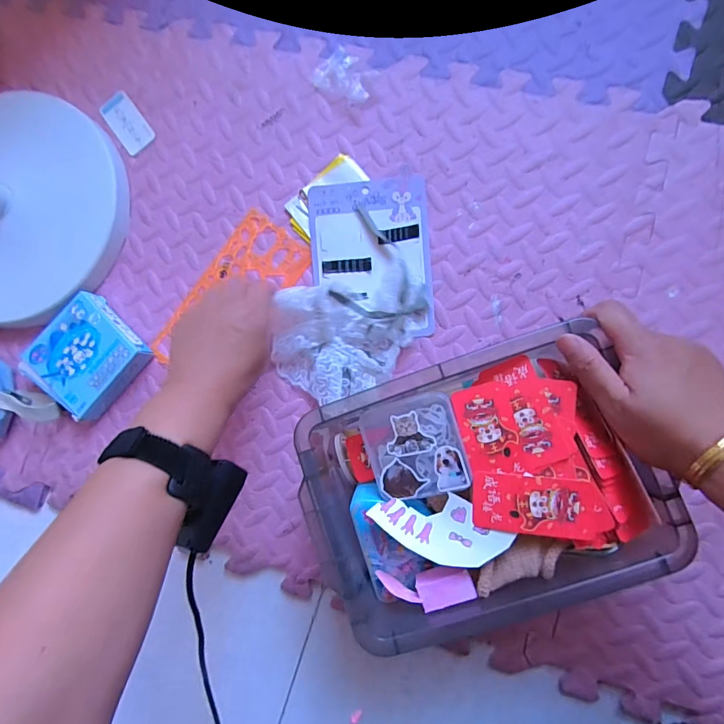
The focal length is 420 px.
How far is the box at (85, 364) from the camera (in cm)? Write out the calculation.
Edges: (117, 314), (45, 393)
Real size ≈ 12.1 cm
Apparent size = sqrt((117 - 45)^2 + (393 - 314)^2) = 107 px
Distance from the camera = focal length * real size / apparent size = 420 * 12.1 / 107 = 47.5 cm
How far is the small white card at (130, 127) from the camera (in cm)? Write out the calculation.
Edges: (109, 98), (145, 148)
Real size ≈ 7.5 cm
Apparent size = sqrt((145 - 109)^2 + (148 - 98)^2) = 62 px
Distance from the camera = focal length * real size / apparent size = 420 * 7.5 / 62 = 50.8 cm
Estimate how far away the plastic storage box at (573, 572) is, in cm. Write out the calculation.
Edges: (332, 588), (669, 474)
Real size ≈ 28.3 cm
Apparent size = sqrt((669 - 332)^2 + (588 - 474)^2) = 356 px
Distance from the camera = focal length * real size / apparent size = 420 * 28.3 / 356 = 33.4 cm
